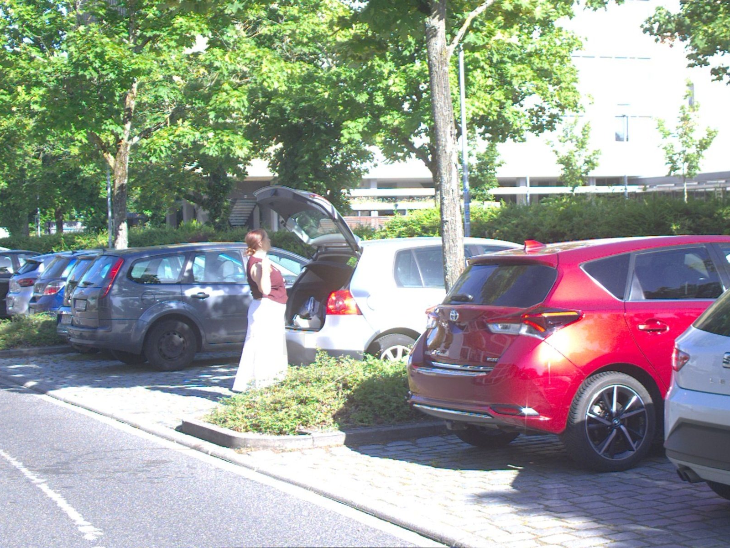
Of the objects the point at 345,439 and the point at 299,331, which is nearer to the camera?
the point at 345,439

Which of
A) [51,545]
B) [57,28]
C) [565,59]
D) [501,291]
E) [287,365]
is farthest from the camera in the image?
[565,59]

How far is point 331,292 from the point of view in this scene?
606 inches

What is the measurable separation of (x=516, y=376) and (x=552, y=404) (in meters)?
0.28

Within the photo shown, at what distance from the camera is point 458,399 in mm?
10389

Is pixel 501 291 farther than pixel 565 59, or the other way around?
pixel 565 59

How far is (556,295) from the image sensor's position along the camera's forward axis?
1008cm

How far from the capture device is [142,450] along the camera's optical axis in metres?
12.5

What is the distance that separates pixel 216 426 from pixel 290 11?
343cm

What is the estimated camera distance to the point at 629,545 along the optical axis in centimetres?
801

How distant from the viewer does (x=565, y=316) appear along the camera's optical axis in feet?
32.3

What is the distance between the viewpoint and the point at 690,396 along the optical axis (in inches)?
321

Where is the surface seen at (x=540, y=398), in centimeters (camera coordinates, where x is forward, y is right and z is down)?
(965, 108, 76)

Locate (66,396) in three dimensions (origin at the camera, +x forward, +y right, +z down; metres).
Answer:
(17.00, -3.25, 1.33)

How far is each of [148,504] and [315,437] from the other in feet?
7.97

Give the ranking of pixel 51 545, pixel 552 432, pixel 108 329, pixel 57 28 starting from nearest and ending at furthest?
pixel 51 545 < pixel 552 432 < pixel 108 329 < pixel 57 28

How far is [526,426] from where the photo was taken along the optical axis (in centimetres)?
964

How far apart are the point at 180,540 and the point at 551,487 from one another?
101 inches

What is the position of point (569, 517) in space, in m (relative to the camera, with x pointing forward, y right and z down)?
(8.84, 1.15, 1.36)

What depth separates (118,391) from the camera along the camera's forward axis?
1705 cm

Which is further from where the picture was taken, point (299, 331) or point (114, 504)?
point (299, 331)

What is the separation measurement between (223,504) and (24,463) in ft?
8.30

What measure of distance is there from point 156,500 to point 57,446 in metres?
2.99
